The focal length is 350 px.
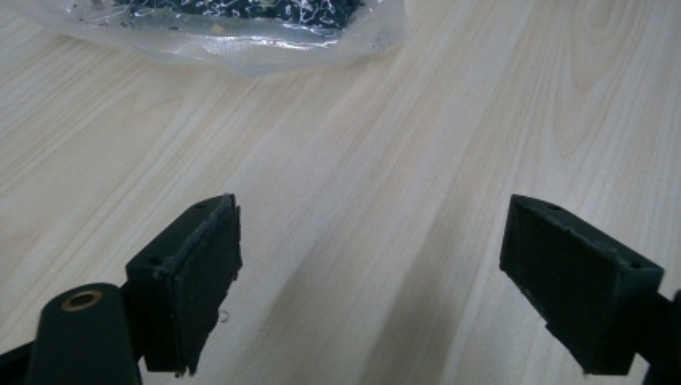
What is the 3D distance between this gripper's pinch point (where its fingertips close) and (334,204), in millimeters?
30

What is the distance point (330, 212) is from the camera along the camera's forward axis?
0.14 m

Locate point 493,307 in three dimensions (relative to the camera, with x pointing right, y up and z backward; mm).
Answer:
(54, -41, -123)

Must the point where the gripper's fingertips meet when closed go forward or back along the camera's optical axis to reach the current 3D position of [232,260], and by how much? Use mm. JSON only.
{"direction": "back", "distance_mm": 23}

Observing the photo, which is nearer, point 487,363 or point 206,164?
point 487,363

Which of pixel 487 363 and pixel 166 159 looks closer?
pixel 487 363

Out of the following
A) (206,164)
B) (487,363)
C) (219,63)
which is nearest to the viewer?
(487,363)

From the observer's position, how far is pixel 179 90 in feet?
0.55

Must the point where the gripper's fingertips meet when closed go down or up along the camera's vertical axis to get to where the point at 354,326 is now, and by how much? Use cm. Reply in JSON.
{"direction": "down", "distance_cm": 3.9}

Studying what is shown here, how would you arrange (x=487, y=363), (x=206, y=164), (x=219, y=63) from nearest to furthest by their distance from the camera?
(x=487, y=363), (x=206, y=164), (x=219, y=63)

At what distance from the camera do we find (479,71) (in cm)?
17.2

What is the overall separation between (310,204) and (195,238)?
71mm

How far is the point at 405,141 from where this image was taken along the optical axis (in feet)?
0.51

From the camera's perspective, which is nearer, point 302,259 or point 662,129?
point 302,259

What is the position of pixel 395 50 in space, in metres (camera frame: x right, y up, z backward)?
(0.028, 0.073, -0.179)

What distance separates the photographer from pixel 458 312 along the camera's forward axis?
12.3 cm

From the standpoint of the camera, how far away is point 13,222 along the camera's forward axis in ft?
0.46

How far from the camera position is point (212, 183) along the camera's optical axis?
14.6cm

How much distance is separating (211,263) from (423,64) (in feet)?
0.47

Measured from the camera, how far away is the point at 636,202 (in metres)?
0.14

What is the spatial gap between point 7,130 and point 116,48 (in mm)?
63

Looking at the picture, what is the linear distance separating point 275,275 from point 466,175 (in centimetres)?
8.8

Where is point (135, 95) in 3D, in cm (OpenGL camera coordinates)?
(-9.9, 4.7, -16.7)

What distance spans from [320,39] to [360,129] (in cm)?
6.1

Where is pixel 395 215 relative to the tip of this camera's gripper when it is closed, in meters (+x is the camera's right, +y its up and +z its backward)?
(0.012, -0.002, -0.025)

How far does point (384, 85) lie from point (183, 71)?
10.0 cm

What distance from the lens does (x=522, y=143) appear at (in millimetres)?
153
